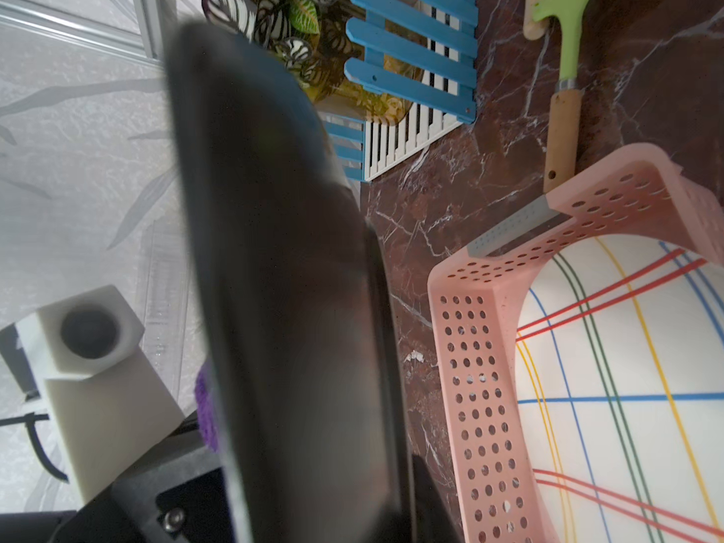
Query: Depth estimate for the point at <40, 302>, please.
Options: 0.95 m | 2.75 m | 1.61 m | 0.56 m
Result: 0.56 m
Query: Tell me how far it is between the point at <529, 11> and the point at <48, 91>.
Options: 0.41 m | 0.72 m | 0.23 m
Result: 0.72 m
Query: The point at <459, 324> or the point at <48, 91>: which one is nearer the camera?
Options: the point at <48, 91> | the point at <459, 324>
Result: the point at <459, 324>
